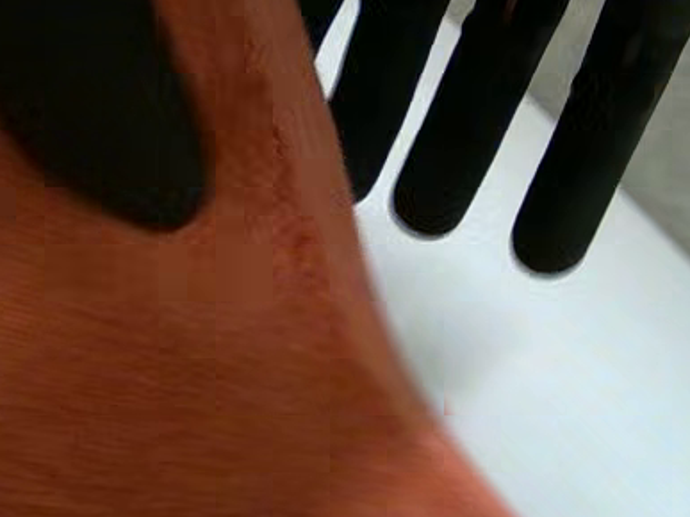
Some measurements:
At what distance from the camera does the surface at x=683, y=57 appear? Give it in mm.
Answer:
Roughly 483 mm from the viewpoint.
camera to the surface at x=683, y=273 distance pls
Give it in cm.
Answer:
It's 45.2 cm away.
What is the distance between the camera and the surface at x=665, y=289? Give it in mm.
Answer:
The depth is 416 mm.
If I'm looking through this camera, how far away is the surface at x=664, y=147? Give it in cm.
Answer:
I'd say 49.7 cm.
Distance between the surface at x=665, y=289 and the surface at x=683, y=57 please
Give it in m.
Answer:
~0.174 m
